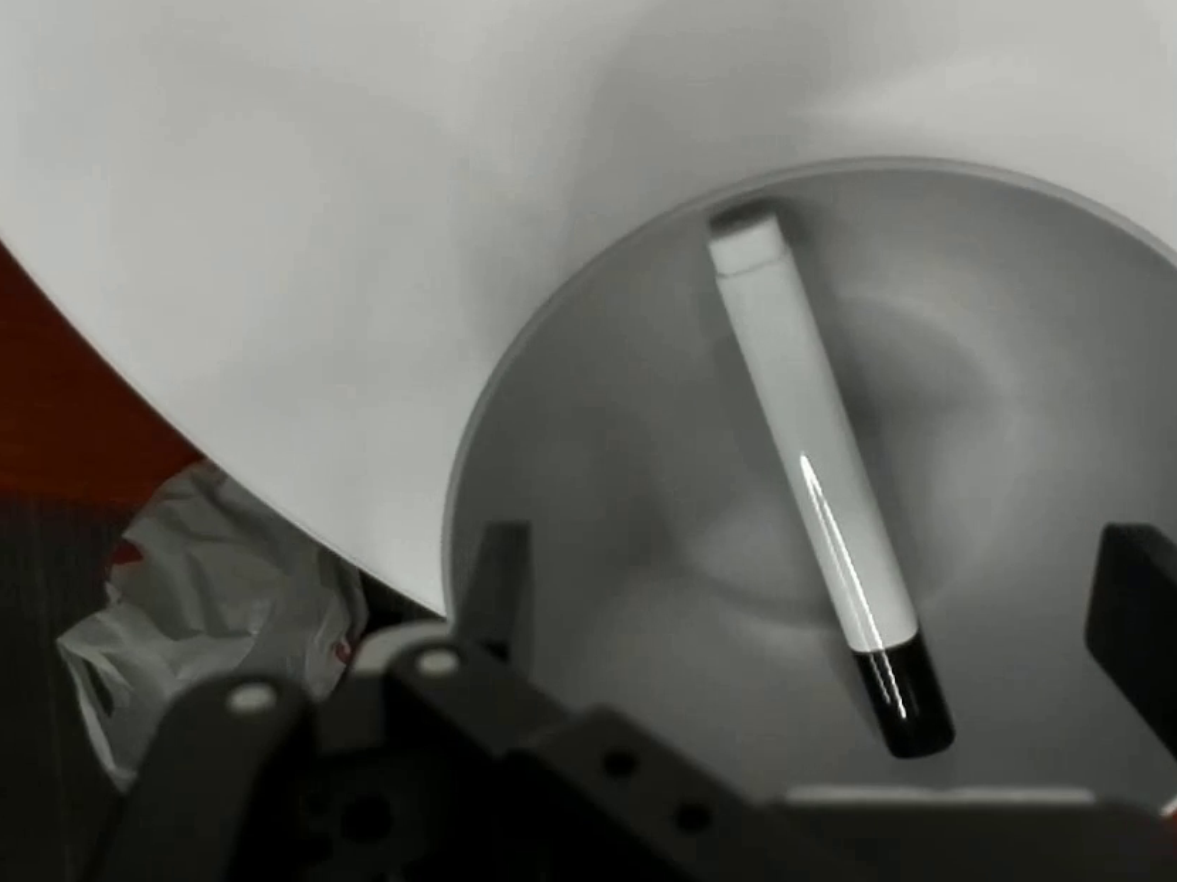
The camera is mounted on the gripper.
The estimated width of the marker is 1.6 centimetres.
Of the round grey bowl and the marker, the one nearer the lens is the marker.
